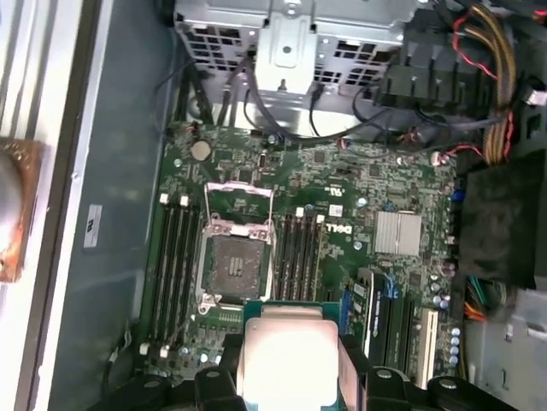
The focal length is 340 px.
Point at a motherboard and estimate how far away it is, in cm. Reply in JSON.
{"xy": [262, 218], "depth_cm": 34.9}
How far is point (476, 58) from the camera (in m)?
0.275
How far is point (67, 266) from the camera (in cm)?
19.8
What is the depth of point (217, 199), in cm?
35.1
